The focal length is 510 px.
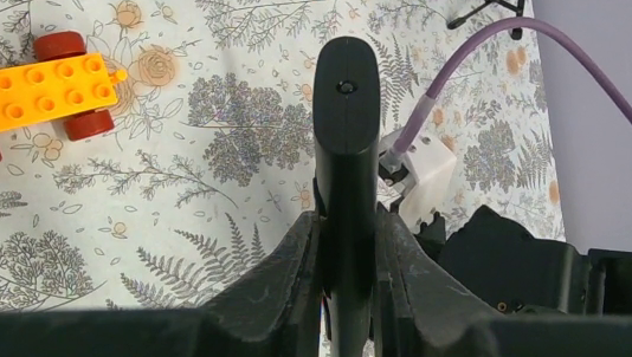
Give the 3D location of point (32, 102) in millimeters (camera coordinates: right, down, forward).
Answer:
(-154, -42, 290)

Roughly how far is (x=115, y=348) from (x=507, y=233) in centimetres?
25.6

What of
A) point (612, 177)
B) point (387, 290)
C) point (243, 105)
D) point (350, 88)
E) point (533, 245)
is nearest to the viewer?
point (387, 290)

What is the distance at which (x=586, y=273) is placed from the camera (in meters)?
0.270

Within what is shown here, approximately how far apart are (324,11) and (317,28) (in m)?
0.022

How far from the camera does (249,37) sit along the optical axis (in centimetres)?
42.5

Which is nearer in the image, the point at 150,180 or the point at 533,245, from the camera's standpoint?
the point at 533,245

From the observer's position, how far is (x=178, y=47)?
0.382m

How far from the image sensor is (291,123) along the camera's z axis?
17.80 inches

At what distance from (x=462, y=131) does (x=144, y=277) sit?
0.435 meters

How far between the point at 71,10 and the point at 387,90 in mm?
314

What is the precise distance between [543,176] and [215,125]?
0.606m

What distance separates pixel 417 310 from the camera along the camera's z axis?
7.6 centimetres

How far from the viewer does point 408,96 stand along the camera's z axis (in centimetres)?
57.0

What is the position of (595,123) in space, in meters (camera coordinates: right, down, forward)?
(0.465, -0.091, 0.801)

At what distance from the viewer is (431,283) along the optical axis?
89mm

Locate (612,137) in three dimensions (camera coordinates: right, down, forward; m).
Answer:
(0.486, -0.066, 0.787)

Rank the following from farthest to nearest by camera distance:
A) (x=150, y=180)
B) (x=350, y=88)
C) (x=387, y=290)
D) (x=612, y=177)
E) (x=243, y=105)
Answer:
(x=612, y=177) → (x=243, y=105) → (x=150, y=180) → (x=350, y=88) → (x=387, y=290)

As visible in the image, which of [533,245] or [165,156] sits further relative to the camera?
[165,156]

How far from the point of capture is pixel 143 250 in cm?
35.8

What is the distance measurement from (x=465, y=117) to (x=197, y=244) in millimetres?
408

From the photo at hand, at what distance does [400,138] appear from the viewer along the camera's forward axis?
1.145 feet

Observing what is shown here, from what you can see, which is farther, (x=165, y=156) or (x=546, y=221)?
(x=546, y=221)
